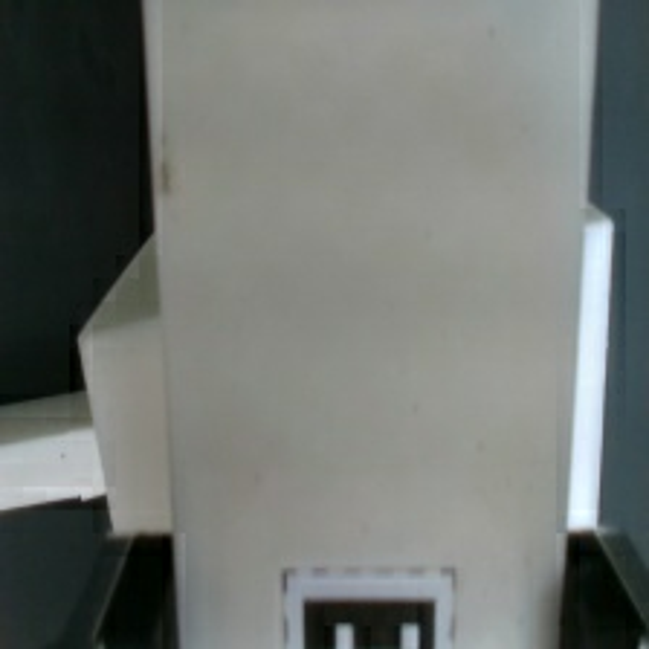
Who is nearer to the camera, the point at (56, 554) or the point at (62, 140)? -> the point at (62, 140)
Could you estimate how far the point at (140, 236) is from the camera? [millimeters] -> About 237 millimeters.
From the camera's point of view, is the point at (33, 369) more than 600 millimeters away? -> Nope.
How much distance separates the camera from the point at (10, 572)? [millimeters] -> 266 millimeters, roughly.
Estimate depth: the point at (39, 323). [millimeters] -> Approximately 243 millimeters.
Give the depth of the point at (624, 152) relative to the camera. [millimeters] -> 233 millimeters, roughly.
